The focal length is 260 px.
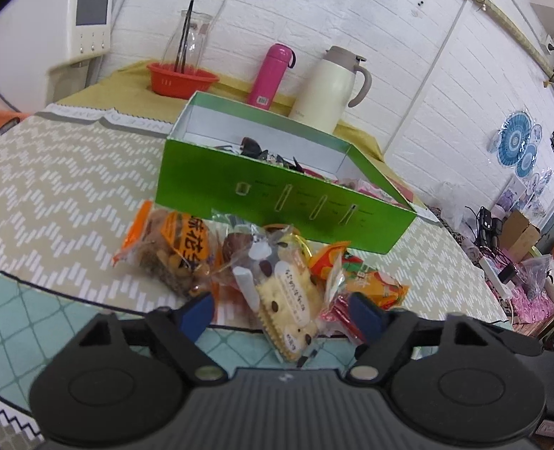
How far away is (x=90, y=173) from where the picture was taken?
22.0 centimetres

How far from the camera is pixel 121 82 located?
49.1cm

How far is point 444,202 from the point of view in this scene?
0.965 meters

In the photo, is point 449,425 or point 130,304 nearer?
point 449,425

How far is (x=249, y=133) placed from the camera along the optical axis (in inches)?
15.60

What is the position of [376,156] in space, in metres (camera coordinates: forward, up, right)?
(0.800, 0.225, 0.321)

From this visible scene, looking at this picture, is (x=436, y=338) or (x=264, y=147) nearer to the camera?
(x=436, y=338)

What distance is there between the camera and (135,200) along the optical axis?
0.724 ft

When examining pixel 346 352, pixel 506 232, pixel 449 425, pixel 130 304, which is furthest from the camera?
pixel 506 232

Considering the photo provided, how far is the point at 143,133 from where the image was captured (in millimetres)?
329

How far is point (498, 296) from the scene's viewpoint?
59.0 centimetres

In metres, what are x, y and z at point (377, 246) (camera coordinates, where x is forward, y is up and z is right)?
(0.305, -0.026, 0.121)

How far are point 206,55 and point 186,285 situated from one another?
68.1 cm

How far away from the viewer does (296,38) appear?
1.955 feet

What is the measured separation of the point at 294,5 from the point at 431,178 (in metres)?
0.826

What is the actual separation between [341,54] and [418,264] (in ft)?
1.772

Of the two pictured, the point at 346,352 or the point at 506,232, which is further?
the point at 506,232

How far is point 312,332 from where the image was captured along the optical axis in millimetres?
167

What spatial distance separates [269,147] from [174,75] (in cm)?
27.9

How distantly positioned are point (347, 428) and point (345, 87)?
2.304 ft

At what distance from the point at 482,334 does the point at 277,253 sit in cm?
12.5

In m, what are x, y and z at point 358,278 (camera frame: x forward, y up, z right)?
(0.217, -0.046, 0.070)

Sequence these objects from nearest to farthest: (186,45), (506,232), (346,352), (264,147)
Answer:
(346,352)
(264,147)
(186,45)
(506,232)
